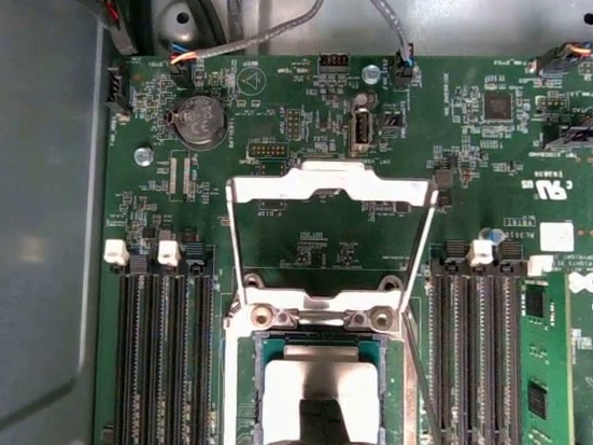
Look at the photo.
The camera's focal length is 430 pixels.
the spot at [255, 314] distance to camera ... 163 millimeters.
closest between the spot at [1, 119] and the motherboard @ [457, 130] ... The spot at [1, 119].
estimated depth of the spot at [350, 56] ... 180 millimeters.
